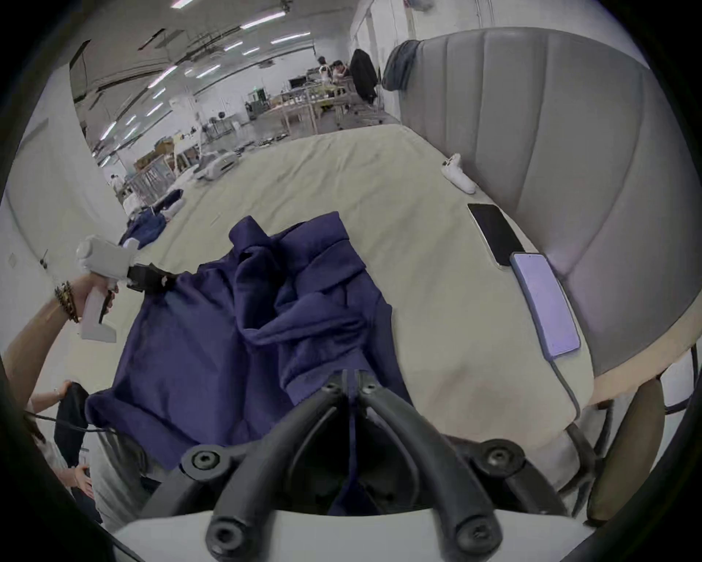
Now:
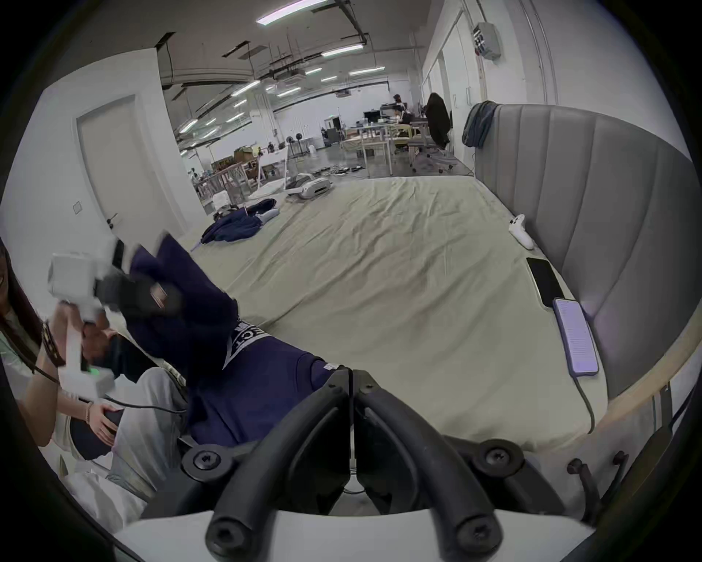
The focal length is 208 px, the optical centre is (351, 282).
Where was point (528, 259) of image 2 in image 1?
[470, 206]
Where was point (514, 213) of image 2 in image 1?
[447, 155]
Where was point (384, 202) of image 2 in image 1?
[292, 165]
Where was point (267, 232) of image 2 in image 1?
[170, 229]
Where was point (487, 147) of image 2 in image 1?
[411, 88]
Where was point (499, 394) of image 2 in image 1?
[447, 403]
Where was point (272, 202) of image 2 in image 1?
[179, 192]
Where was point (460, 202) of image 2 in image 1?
[381, 150]
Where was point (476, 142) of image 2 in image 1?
[398, 84]
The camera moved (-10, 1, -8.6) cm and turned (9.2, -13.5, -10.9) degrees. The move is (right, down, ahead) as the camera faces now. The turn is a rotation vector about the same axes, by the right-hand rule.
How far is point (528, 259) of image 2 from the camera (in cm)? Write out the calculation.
In image 1: (470, 206)
Lens distortion: too large to triangulate
Estimated depth ~ 37.9 cm
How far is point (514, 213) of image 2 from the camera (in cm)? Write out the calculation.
In image 1: (447, 155)
Lens distortion: too large to triangulate
Estimated depth ~ 52.7 cm
